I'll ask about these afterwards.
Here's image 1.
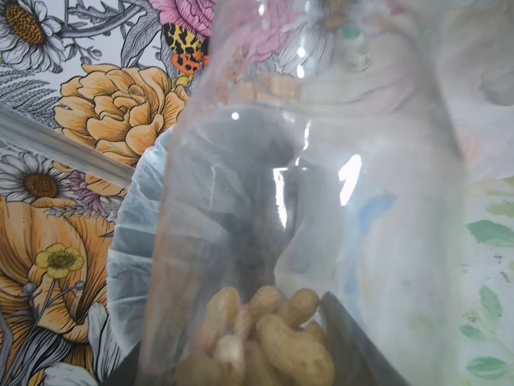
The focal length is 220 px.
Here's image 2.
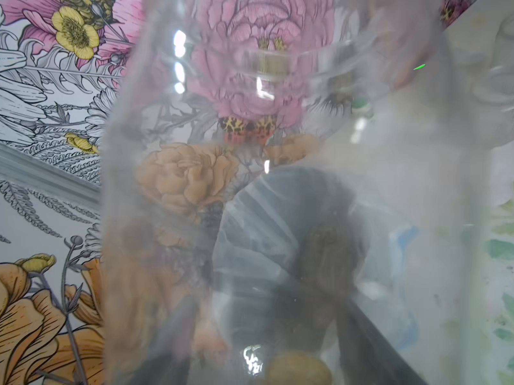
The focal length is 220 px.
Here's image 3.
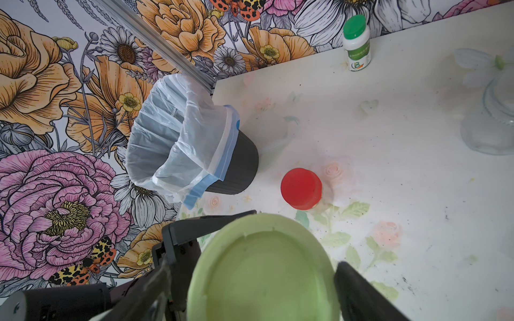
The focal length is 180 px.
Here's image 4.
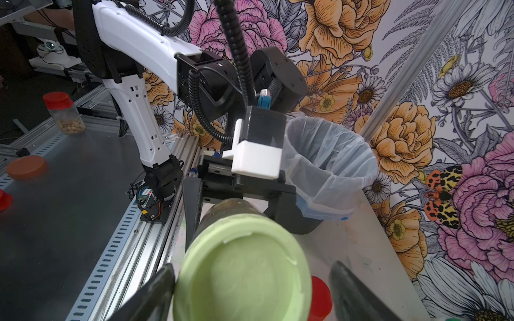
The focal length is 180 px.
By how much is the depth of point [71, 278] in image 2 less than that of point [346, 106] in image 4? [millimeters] 335 mm
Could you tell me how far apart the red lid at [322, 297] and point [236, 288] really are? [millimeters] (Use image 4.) 347 mm
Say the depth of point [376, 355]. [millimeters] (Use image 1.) 63 mm
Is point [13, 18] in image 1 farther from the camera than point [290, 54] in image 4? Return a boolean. false
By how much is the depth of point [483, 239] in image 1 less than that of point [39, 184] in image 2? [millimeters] 144 mm
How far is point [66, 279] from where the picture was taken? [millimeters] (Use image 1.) 348 mm
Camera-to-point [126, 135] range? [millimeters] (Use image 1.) 486 mm
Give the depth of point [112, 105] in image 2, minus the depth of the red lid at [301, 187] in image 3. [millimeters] 110 mm
